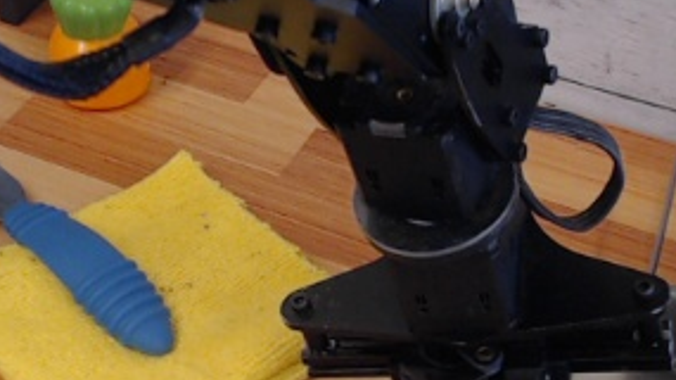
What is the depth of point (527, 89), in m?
0.330
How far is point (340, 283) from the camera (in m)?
0.395
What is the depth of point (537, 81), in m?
0.335
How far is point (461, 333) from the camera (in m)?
0.374
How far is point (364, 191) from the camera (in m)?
0.339
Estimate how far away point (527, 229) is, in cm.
39.0
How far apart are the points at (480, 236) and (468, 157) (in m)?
0.020
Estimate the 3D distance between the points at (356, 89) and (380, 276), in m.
0.080
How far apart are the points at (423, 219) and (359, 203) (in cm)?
1.9
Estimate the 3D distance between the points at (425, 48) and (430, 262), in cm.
6.9
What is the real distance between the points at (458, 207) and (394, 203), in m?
0.017
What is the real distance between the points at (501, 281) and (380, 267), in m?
0.049
